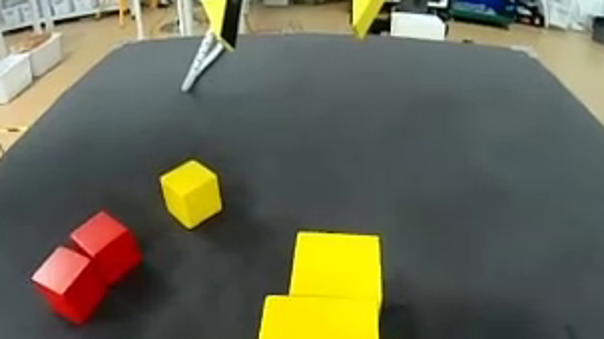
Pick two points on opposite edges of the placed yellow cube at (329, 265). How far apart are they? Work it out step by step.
Physical size ≈ 3.0 cm
Endpoints: (294, 261), (381, 271)
Size in pixels = √((381 - 294)² + (271 - 261)²) = 88 px
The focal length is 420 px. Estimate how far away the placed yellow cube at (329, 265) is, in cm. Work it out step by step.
Distance from the camera = focal length × physical size / size in pixels = 420 × 3.0 / 88 = 14.3 cm
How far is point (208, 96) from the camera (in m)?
0.442
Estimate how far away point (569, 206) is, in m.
0.310
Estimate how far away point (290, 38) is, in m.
0.590
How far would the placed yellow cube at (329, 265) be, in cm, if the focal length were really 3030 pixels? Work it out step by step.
Distance from the camera = focal length × physical size / size in pixels = 3030 × 3.0 / 88 = 103.3 cm
